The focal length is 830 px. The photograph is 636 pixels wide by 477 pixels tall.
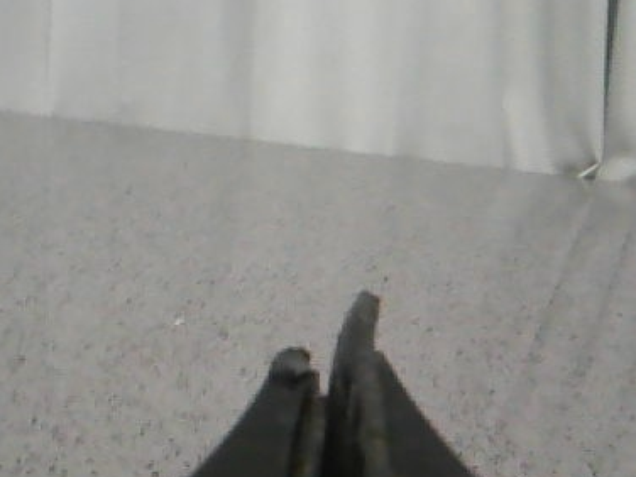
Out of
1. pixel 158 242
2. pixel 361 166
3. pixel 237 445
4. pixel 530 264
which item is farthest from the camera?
pixel 361 166

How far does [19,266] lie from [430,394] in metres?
0.222

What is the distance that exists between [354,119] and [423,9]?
0.119 meters

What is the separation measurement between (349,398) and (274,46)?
68.0 cm

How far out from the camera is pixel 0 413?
30.1cm

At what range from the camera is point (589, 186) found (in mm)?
764

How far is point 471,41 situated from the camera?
2.492 ft

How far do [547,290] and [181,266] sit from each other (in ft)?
0.703

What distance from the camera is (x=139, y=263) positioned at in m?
0.456

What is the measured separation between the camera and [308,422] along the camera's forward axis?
0.344 ft

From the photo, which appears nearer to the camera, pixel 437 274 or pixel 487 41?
pixel 437 274

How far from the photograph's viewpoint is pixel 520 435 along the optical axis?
32.8cm

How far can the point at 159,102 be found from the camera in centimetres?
77.2

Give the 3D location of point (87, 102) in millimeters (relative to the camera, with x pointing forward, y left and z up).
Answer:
(770, 213, 126)

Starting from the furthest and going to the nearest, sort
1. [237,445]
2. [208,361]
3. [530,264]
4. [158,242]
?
[530,264] > [158,242] > [208,361] > [237,445]

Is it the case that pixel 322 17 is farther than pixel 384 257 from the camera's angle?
Yes

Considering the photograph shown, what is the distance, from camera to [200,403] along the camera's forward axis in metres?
0.323

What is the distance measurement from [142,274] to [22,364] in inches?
4.43

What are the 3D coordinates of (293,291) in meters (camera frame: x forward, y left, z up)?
(0.442, 0.013, -0.028)

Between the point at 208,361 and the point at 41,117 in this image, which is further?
the point at 41,117

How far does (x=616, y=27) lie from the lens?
759 mm

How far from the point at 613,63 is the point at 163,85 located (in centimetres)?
41.9

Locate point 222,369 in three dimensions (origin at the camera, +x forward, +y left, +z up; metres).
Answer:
(0.350, 0.040, -0.055)
